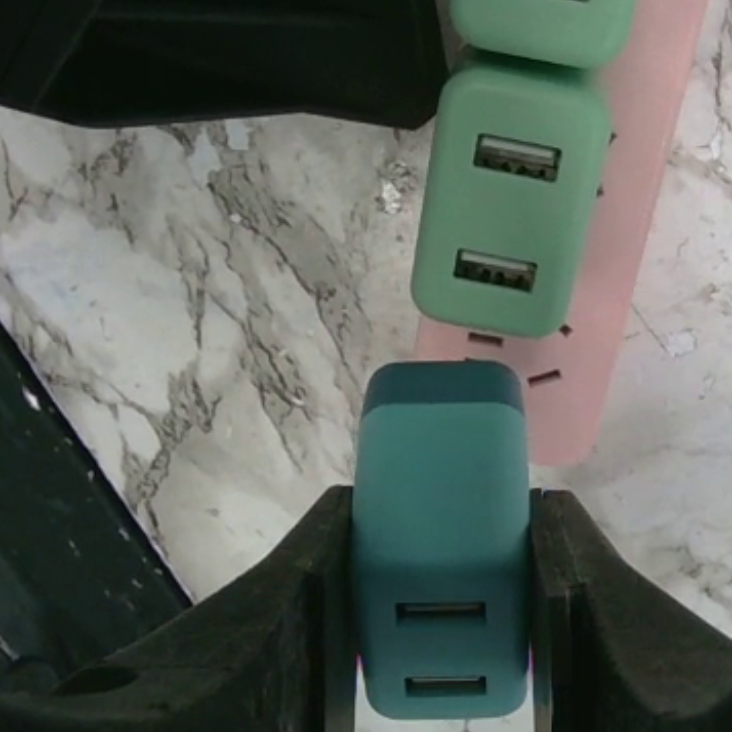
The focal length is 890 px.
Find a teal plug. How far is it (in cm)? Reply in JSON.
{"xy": [439, 482], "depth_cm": 12.9}
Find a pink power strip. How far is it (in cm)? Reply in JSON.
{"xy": [566, 359], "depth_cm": 17.2}
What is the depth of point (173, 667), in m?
0.07
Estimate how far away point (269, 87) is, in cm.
14.7
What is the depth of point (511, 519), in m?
0.12
